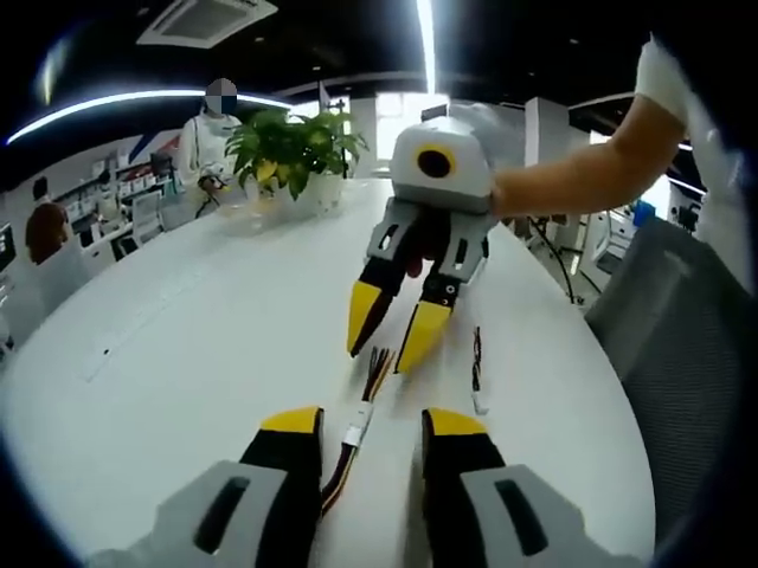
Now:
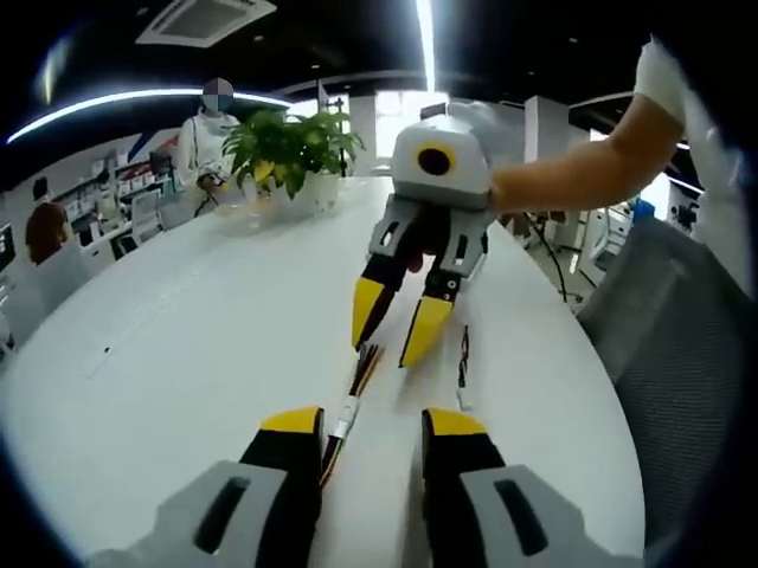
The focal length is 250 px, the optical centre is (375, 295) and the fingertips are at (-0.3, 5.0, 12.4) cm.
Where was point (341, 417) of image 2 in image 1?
[353, 422]
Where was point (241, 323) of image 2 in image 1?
[244, 325]
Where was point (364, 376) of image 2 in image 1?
[377, 380]
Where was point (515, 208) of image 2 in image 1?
[516, 212]
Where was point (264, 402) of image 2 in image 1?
[264, 403]
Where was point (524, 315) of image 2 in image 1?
[531, 316]
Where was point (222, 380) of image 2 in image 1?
[225, 384]
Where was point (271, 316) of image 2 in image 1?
[276, 318]
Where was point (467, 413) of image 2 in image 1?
[475, 415]
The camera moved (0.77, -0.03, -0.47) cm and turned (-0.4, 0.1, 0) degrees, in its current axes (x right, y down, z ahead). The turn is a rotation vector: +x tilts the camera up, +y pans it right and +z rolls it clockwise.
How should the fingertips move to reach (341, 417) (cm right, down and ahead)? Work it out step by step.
Match in image 1: (353, 422)
Lens distortion: small
Corrected for the turn = (353, 422) rotated by (0.4, -0.1, 0) degrees = (353, 420)
Disparity in x = 353 - 341 = 12 px
Pixels from centre = 353 - 375 = -22 px
Depth = (focal length * move right - pixels from centre * move ahead) / disparity = (250 * 0.77 - (-22) * (-0.47)) / 12 = (192.5 - 10.34) / 12 = 182.16 / 12 = 15.2 cm
Right of the camera ≈ -2.2 cm
Down from the camera ≈ 8.1 cm
Offset = (right, down, depth) - fingertips = (-2.2, 8.1, 15.2) - (-0.3, 5.0, 12.4) = (-1.9, 3.1, 2.8) cm
Between the fingers? no
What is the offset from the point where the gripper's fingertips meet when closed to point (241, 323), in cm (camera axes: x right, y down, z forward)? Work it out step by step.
Match in image 1: (244, 325)
Lens distortion: too large to triangulate
Depth ≈ 24.7 cm
Right of the camera ≈ -14.8 cm
Down from the camera ≈ 3.1 cm
Offset = (right, down, depth) - fingertips = (-14.8, 3.1, 24.7) - (-0.3, 5.0, 12.4) = (-14.5, -1.9, 12.3) cm
Between the fingers? no
